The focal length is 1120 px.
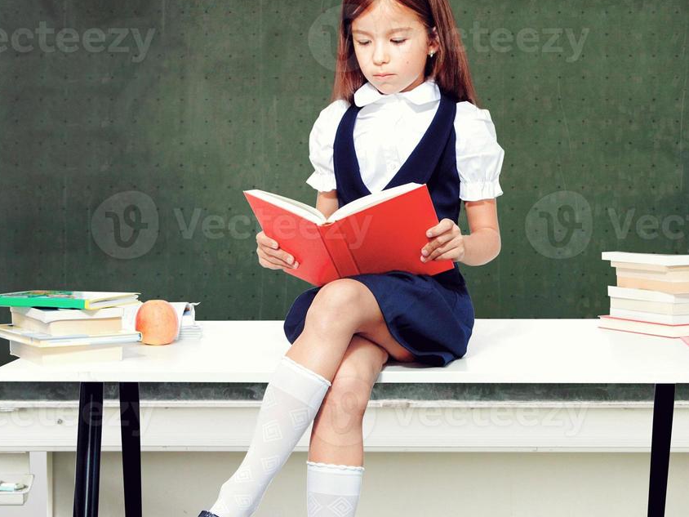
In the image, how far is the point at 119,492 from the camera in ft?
9.83

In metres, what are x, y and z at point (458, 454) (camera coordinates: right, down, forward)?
(0.30, 0.52, 2.98)

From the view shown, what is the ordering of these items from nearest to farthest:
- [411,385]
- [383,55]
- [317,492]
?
1. [317,492]
2. [383,55]
3. [411,385]

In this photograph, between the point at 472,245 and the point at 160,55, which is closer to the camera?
the point at 472,245

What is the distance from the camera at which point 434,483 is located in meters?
2.99

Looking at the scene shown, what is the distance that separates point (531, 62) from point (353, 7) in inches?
33.4

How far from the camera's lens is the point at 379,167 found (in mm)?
2348

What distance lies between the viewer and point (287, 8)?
9.77ft

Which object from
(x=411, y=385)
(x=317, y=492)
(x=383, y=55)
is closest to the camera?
(x=317, y=492)

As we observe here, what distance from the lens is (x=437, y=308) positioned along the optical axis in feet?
6.63

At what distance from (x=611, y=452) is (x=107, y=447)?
1.32 metres

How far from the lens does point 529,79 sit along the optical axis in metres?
2.98

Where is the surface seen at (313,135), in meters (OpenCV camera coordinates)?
(-0.07, -0.27, 2.46)

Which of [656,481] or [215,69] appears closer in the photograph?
[656,481]

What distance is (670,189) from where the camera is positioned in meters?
2.96

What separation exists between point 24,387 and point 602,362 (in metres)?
1.64

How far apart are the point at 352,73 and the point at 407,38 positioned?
191 mm

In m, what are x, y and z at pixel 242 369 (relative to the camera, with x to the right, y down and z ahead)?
(-0.18, 0.19, 1.94)

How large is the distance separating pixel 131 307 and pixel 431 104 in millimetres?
742

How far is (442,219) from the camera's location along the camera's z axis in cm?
232

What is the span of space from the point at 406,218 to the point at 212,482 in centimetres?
135

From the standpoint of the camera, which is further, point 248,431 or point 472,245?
point 248,431

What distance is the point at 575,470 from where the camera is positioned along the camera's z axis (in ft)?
9.83
